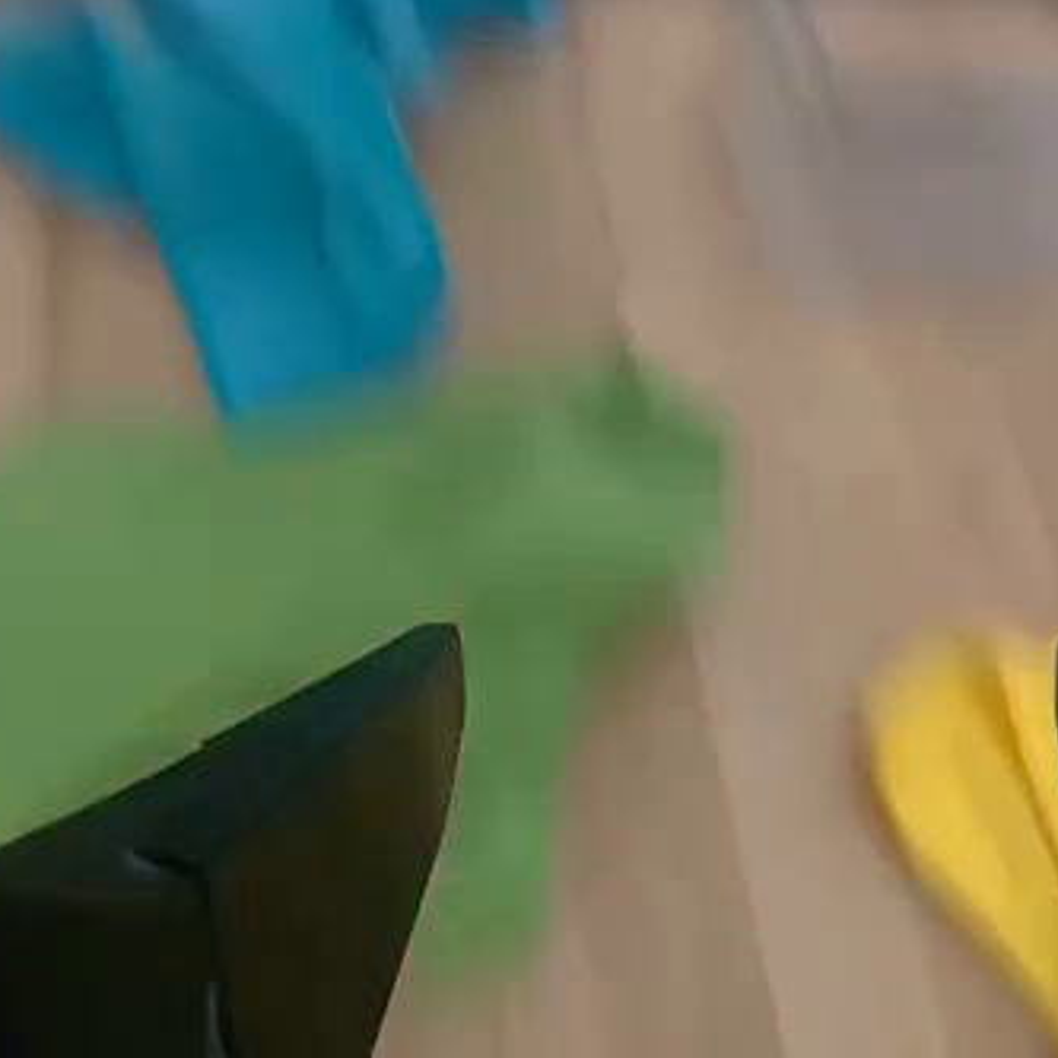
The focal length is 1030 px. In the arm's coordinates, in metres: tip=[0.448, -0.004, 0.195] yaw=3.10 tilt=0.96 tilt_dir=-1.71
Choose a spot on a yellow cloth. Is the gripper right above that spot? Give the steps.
Yellow cloth: at (967, 745)
Going straight down, the gripper lands at: (612, 971)
Offset right in the picture ≈ 0.106 m
Offset up in the picture ≈ 0.066 m
Picture right, in the arm's axes = (cos(yaw), sin(yaw)) = (cos(3.10), sin(3.10)) = (-0.999, 0.042)
Picture up, in the arm's axes = (-sin(yaw), cos(yaw)) = (-0.042, -0.999)
Move = offset right × picture right + offset up × picture up = 0.106 × (-0.999, 0.042) + 0.066 × (-0.042, -0.999) = (-0.109, -0.061) m
New position = tip + move = (0.448, -0.004) + (-0.109, -0.061) = (0.339, -0.065) m
Distance to move = √((-0.109)² + (-0.061)²) = 0.125 m
Lined up (within 0.02 m)? 0.125 ≥ 0.02, so no
